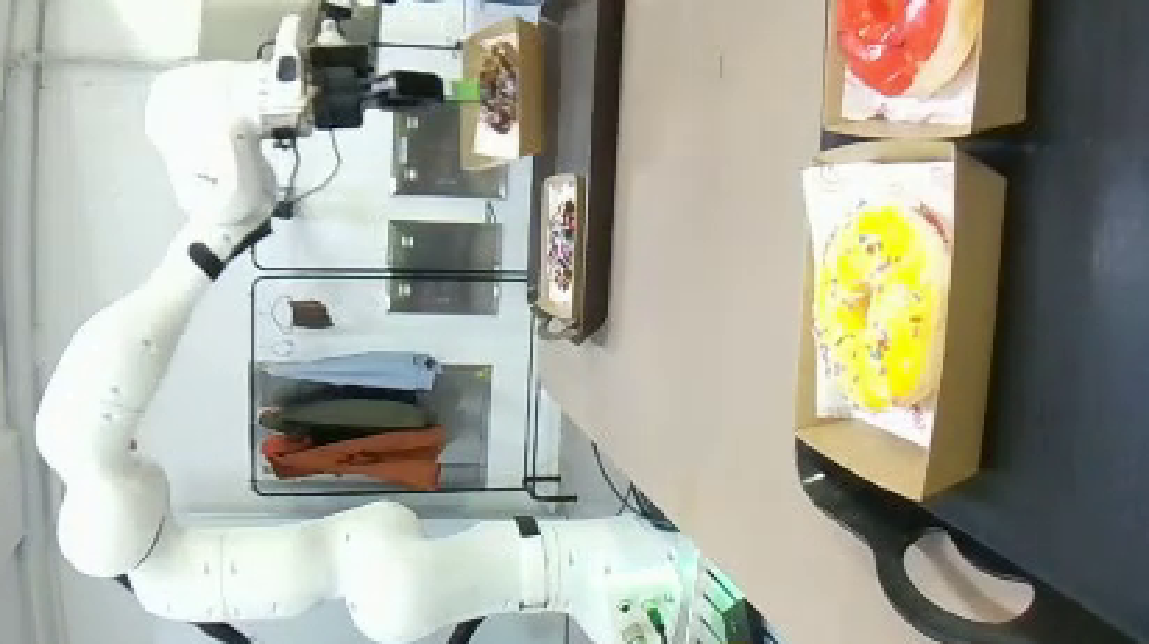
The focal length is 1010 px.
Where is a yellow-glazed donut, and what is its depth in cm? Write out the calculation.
Location: (879, 269)
Endpoints: (881, 204), (881, 408)
Span in pixels = 408 - 204 = 204 px
Actual span ≈ 9.0 cm
Depth = focal length * actual span / span in pixels = 1010 * 9.0 / 204 = 44.6 cm
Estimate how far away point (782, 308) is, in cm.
61.2
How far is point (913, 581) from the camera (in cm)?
43.2
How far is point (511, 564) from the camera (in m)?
1.144
